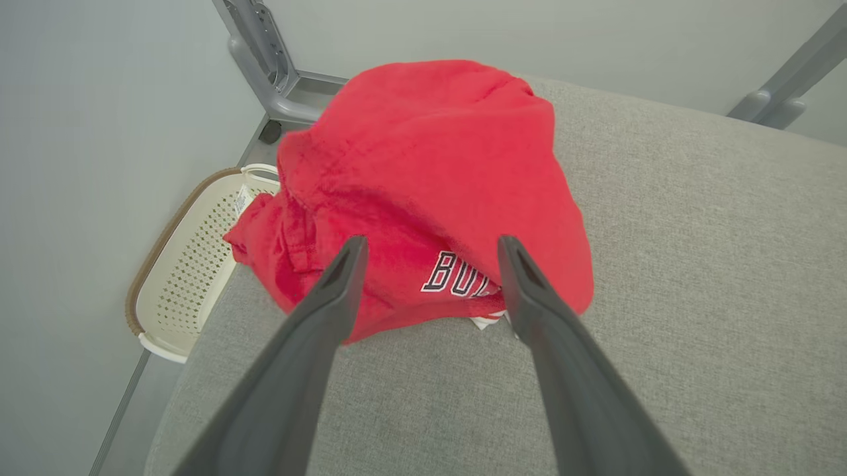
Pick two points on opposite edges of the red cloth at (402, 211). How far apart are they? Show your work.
Actual span ≈ 16.3 cm
Edge pixels: (384, 65), (416, 323)
Span in the image = √((416 − 384)² + (323 − 65)²) = 260 px
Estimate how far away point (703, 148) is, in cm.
30.7
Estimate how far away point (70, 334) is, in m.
0.387
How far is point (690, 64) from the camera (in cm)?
53.4
